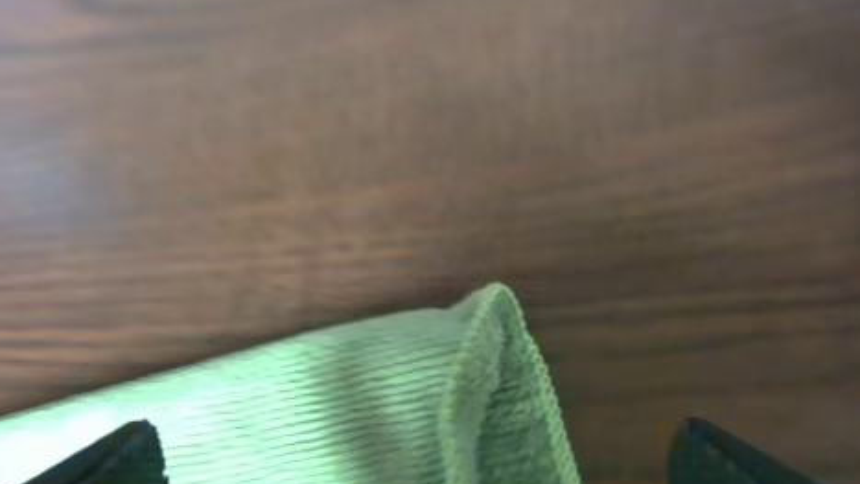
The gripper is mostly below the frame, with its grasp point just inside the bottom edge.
Prompt: How far in the gripper's pointing direction does the cloth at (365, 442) lie beyond the fingertips (centimetres)?
Response: 3.3 cm.

Prompt: Sideways adjustment for the cloth (centimetres)?
Response: 0.9 cm left.

